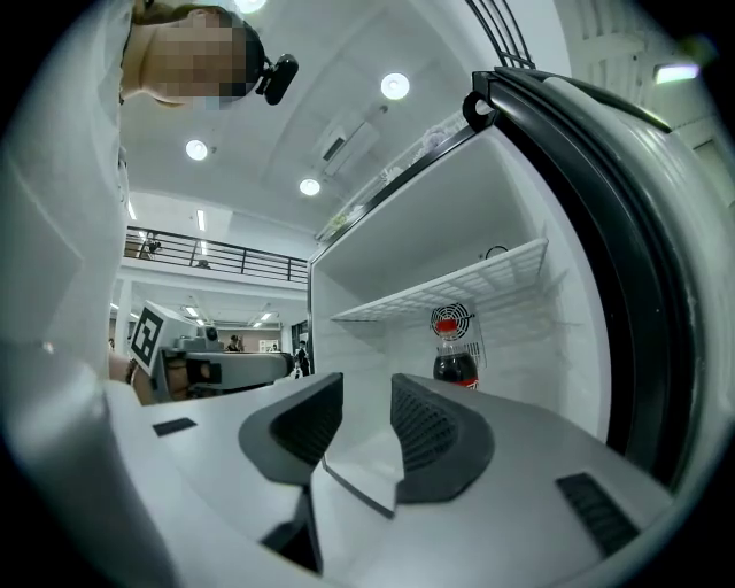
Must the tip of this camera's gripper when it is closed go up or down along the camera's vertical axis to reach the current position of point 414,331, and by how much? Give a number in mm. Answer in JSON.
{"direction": "down", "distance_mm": 46}

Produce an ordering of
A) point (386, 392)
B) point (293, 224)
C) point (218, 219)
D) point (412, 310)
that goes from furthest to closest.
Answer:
point (293, 224) > point (218, 219) > point (386, 392) > point (412, 310)

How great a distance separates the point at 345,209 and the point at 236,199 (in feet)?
10.35

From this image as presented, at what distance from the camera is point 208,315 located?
457.8 cm

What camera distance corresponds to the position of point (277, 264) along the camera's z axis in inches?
174.54

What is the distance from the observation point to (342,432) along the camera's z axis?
297 millimetres

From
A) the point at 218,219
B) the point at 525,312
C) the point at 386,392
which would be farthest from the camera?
the point at 218,219

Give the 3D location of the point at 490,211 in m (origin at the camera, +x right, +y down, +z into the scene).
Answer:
(0.186, -0.117, 0.218)

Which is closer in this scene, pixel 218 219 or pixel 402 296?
pixel 402 296

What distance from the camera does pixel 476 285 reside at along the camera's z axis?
8.52 inches

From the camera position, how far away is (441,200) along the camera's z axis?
8.22 inches

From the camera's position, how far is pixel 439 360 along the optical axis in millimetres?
231

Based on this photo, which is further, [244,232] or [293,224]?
[293,224]

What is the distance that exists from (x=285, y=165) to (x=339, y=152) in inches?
56.10

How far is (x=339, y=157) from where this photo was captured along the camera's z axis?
3.39m

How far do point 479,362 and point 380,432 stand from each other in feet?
0.94

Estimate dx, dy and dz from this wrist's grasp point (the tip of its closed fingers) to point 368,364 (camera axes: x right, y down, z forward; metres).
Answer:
(0.006, 0.124, 0.278)

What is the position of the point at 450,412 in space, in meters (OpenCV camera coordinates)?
(0.035, 0.053, 0.060)

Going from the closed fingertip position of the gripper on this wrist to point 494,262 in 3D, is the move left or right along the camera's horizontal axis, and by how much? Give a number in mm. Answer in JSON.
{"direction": "right", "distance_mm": 134}

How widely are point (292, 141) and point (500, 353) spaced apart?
4779 millimetres

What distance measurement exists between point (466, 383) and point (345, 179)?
506.2 centimetres

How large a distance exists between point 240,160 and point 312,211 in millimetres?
2513

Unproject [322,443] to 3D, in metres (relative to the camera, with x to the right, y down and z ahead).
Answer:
(-0.025, 0.085, 0.074)

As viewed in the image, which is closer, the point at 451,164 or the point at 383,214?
the point at 451,164

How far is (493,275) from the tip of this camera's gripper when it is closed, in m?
0.19

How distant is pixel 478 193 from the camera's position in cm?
18.9

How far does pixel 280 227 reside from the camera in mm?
4803
